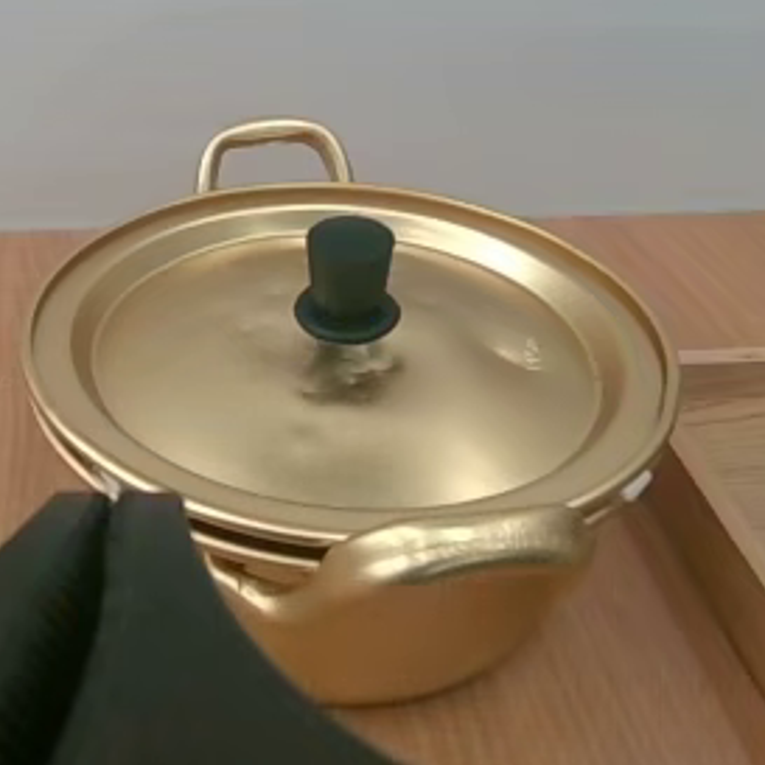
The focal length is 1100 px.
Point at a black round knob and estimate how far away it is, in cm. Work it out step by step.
Position in the image: (346, 306)
Opposite edges: (347, 217), (347, 343)
Size in the image = 343 - 217 = 126 px
Real size ~ 3.3 cm
Depth = focal length * real size / size in the image = 1100 * 3.3 / 126 = 28.8 cm
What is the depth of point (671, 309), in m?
0.441
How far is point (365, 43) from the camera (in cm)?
46.2
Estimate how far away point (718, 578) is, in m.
0.300
